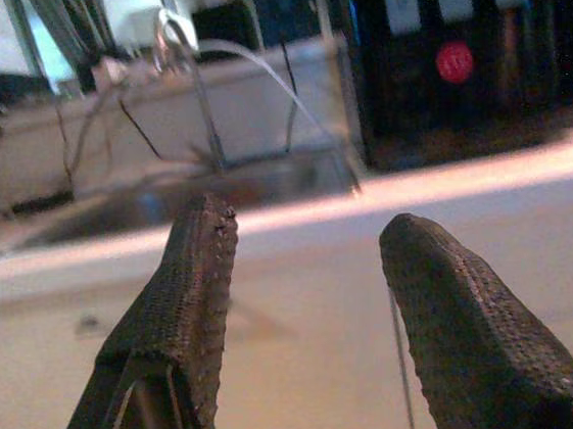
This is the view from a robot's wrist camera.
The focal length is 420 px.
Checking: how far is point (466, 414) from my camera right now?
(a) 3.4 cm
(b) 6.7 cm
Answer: (b)
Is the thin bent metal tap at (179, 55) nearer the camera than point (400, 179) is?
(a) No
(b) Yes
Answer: (a)
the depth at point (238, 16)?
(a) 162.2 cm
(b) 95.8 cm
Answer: (b)
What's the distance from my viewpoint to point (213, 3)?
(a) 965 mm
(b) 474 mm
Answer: (a)
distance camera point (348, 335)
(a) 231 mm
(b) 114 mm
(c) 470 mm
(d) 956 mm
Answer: (c)
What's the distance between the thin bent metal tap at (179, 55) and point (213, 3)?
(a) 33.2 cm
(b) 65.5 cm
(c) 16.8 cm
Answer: (a)
